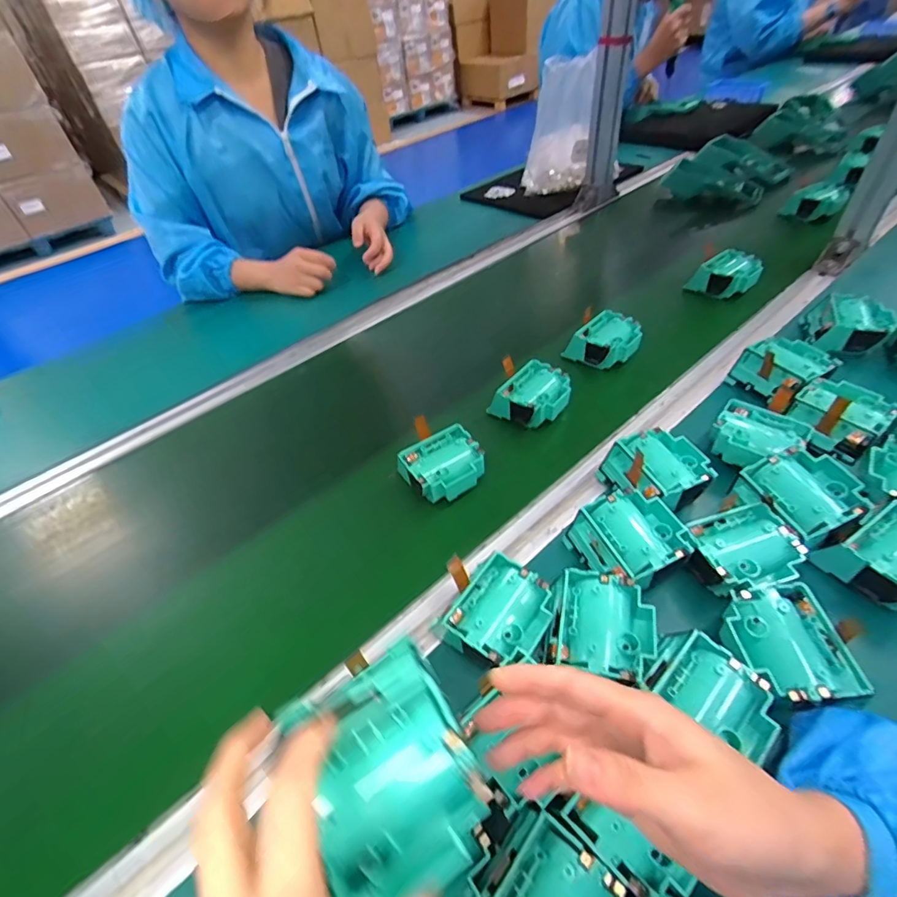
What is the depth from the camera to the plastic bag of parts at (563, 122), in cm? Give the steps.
Edge pixels: (566, 57), (548, 194)
Physical size parallel to the image plane ≈ 27.8 cm
Apparent size = sqrt((566 - 548)^2 + (194 - 57)^2) = 138 px
Focal length ≈ 470 px
Depth = focal length * physical size / apparent size = 470 * 27.8 / 138 = 94.7 cm
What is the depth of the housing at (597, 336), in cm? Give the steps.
Edge pixels: (575, 332), (636, 351)
Physical size parallel to the image plane ≈ 8.2 cm
Apparent size = sqrt((636 - 575)^2 + (351 - 332)^2) = 64 px
Depth = focal length * physical size / apparent size = 470 * 8.2 / 64 = 60.2 cm
